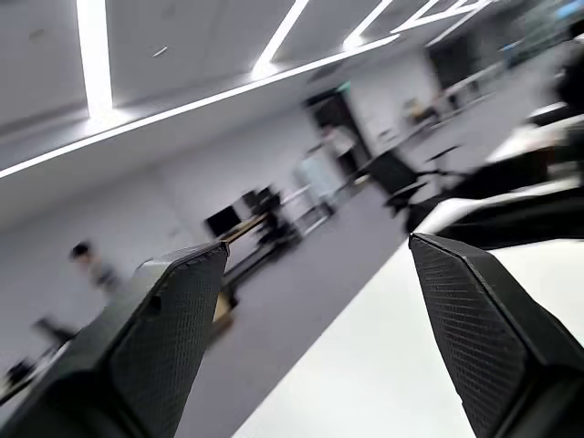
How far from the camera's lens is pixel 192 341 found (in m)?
0.074

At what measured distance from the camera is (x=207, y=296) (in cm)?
8.2

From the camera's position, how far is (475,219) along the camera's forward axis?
169 millimetres

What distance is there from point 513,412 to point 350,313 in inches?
19.68

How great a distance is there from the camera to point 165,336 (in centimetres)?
6.3

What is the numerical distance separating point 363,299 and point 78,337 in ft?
1.775

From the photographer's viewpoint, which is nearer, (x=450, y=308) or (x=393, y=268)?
(x=450, y=308)

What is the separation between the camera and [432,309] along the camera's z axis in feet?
0.286

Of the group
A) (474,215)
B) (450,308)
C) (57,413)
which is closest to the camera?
(57,413)

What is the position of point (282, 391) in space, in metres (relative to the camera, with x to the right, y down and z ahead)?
(-0.032, 0.250, 0.443)

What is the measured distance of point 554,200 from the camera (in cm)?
15.0

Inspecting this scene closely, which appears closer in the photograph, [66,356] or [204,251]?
[66,356]

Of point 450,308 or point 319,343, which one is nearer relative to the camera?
point 450,308

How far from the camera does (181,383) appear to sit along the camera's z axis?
6.9cm

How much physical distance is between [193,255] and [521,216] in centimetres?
17.3

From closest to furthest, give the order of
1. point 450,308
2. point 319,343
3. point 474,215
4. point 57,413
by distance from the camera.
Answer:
point 57,413 < point 450,308 < point 474,215 < point 319,343

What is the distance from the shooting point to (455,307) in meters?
0.072

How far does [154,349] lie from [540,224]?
190mm

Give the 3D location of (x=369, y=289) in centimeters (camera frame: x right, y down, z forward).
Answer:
(13.9, 11.4, 57.6)

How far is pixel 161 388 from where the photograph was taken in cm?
6.2

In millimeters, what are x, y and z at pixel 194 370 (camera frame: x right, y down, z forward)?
(-30, 37, 76)

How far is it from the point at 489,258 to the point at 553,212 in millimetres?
122
